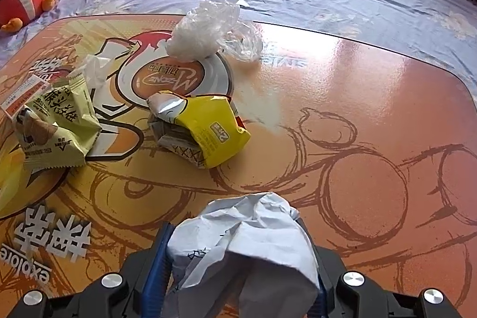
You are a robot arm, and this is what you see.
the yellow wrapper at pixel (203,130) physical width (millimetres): 40
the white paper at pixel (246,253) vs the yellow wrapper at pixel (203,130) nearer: white paper
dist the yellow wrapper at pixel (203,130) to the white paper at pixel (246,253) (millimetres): 84
